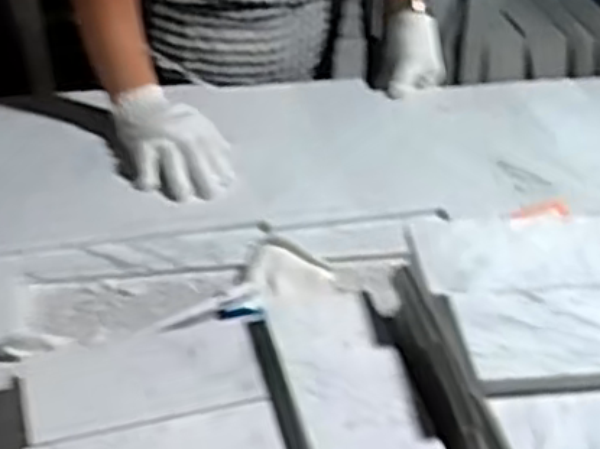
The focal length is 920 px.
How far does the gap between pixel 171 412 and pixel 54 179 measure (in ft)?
1.357

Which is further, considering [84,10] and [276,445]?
[84,10]

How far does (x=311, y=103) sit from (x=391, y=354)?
0.518 meters

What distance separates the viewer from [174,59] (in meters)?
1.237

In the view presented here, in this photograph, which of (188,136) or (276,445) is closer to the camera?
(276,445)

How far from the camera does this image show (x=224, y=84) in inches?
48.83

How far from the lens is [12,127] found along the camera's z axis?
114.7cm

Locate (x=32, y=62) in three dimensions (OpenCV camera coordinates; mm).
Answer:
(-569, -343, 2043)

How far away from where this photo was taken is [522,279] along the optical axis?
0.796 meters

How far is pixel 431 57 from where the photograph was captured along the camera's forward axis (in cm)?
126.1

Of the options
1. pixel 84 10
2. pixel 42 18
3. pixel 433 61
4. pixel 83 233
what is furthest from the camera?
pixel 42 18

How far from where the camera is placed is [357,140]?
1.175 metres

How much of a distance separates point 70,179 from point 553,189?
565 mm

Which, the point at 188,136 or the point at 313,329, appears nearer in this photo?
the point at 313,329

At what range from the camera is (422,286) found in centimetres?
80.3

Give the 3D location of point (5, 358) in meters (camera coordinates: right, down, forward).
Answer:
(-0.263, 0.121, 0.838)

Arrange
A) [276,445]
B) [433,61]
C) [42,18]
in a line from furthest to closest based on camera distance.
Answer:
[42,18]
[433,61]
[276,445]

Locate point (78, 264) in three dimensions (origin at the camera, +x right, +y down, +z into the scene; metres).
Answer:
(-0.223, 0.042, 0.951)

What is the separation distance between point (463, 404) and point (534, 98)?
0.624 m

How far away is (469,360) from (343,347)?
5.00 inches

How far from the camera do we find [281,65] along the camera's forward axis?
1.306 metres

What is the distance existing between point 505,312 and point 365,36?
146.6 cm

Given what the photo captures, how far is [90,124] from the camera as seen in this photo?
1.141 metres
